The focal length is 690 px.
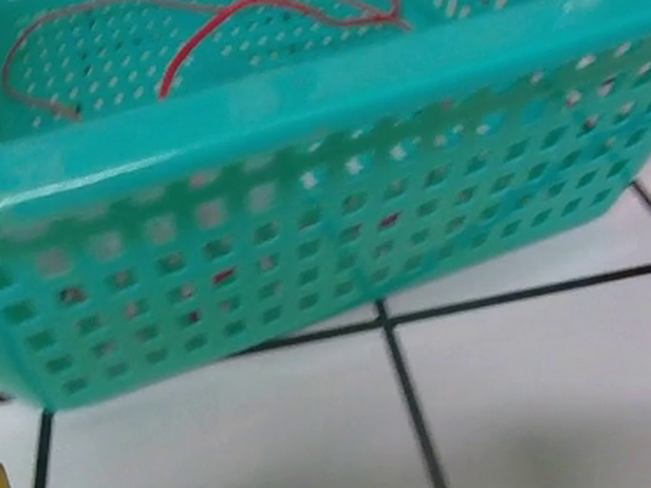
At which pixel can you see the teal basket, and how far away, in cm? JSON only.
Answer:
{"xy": [370, 188], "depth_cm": 15.2}

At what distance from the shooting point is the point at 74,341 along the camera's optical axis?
158 millimetres

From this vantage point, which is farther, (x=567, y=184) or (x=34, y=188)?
(x=567, y=184)

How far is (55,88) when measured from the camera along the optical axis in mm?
311

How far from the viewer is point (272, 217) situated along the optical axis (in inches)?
5.80

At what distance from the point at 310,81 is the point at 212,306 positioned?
7.7 cm

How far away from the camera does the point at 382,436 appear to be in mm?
180

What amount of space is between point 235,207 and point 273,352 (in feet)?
0.25

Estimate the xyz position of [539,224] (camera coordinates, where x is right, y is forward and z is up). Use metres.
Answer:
(0.065, 0.210, 0.006)

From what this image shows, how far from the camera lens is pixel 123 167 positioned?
0.10 meters

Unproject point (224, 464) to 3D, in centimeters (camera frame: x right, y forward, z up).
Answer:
(-2.6, 17.8, -5.7)

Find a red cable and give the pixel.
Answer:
(207, 27)

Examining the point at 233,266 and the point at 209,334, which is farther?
the point at 209,334

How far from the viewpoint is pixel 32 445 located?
0.18 meters

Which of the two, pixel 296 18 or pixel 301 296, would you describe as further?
pixel 296 18

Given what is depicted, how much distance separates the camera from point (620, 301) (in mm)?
206

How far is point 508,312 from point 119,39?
0.24 meters

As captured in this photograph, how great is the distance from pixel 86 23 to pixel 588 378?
297mm

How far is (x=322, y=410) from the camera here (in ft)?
0.61
